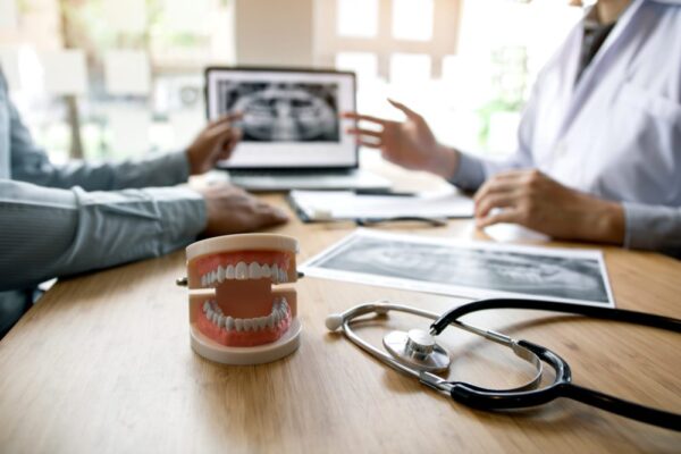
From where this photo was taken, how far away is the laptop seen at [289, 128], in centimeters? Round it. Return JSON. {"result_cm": 109}
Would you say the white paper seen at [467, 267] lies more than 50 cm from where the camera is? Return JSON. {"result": true}
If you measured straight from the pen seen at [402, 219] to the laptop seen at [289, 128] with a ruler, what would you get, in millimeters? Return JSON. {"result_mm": 338}
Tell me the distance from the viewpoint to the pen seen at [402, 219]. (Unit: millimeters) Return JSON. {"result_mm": 822}
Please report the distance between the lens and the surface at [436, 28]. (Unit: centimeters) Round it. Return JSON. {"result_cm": 142}
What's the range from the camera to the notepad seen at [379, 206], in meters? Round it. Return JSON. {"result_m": 0.89}
